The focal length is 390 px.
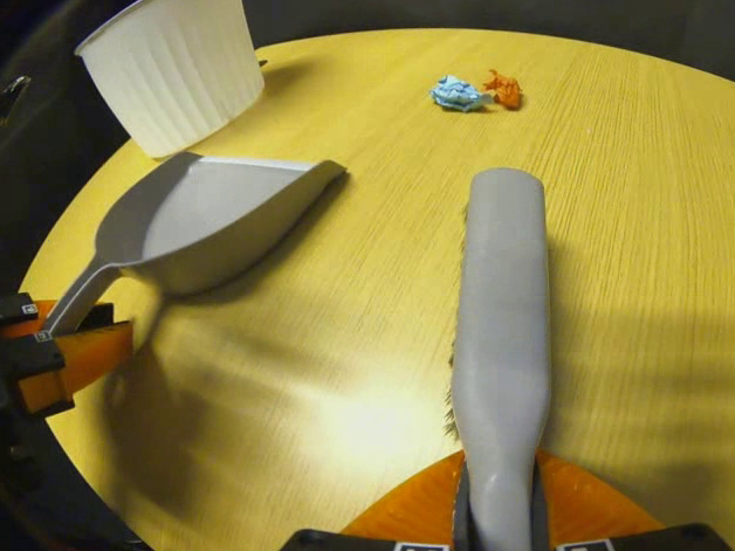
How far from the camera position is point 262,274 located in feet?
0.780

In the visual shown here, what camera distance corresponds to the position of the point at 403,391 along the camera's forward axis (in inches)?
6.71

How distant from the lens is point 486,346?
117 millimetres

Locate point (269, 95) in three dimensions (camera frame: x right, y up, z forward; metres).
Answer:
(-0.142, 0.247, 0.411)

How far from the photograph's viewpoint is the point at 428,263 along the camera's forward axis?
0.207m

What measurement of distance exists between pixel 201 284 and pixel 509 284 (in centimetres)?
19.9

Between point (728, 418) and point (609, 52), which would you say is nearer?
point (728, 418)

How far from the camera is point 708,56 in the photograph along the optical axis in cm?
26.0

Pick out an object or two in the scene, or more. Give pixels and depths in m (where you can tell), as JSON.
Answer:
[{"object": "broom", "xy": [505, 310], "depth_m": 0.122}, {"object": "crumpled orange paper scrap", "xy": [505, 87], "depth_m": 0.269}, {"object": "white ribbed plastic garbage bin", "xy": [177, 71]}, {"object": "dustpan", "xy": [198, 217], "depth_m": 0.292}, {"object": "desktop", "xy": [720, 333], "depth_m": 0.128}, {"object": "crumpled blue paper scrap", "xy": [457, 93], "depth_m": 0.278}]

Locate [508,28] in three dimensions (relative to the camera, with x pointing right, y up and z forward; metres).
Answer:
(0.158, 0.412, 0.406)

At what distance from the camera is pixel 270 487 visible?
163 millimetres

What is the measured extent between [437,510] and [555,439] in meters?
0.078

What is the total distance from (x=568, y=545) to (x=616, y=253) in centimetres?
17.8

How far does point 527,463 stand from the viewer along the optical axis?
95mm

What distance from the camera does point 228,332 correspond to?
0.223 meters

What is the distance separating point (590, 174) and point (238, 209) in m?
0.260

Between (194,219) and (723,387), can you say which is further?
(194,219)

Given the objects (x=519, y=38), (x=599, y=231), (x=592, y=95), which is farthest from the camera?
(x=519, y=38)
